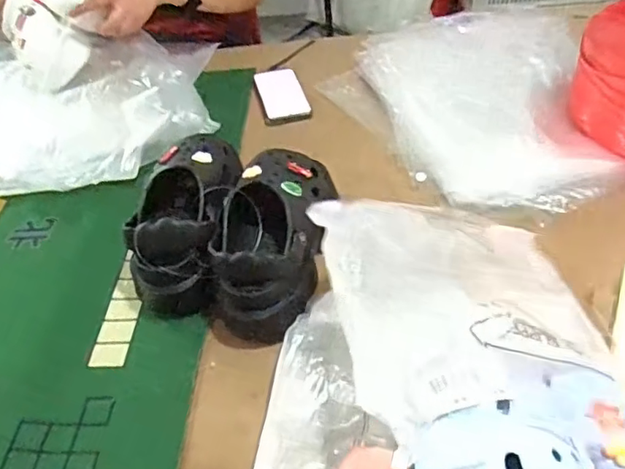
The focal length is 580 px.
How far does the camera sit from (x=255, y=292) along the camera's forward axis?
58.0cm

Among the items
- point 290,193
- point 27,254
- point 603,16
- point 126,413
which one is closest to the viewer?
point 126,413

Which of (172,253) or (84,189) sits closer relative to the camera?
(172,253)

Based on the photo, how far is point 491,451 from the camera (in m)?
0.34

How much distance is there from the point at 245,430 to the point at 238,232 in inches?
7.84

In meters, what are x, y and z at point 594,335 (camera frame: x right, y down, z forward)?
(0.267, 0.096, 0.549)

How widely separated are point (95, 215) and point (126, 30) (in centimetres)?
34.8

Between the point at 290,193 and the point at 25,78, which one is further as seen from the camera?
the point at 25,78

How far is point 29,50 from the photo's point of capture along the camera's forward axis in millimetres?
936

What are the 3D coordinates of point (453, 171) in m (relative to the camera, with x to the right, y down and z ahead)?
(0.184, -0.082, 0.756)

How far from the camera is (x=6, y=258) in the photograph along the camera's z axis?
2.341 feet

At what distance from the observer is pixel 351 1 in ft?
6.81

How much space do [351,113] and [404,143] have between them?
0.13m

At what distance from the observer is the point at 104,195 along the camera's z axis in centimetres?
78.6

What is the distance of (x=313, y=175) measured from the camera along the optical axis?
0.71 m

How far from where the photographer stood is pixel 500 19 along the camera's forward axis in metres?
0.95

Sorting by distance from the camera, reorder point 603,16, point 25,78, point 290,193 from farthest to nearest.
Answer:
point 25,78 → point 603,16 → point 290,193

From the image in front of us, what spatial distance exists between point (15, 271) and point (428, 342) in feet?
1.69

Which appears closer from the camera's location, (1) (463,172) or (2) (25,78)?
(1) (463,172)

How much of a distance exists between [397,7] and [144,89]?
148.4cm

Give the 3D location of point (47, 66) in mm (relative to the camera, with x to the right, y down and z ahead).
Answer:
(-418, -264, 914)

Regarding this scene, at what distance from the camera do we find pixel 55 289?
681 mm

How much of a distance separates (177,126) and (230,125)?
0.322ft
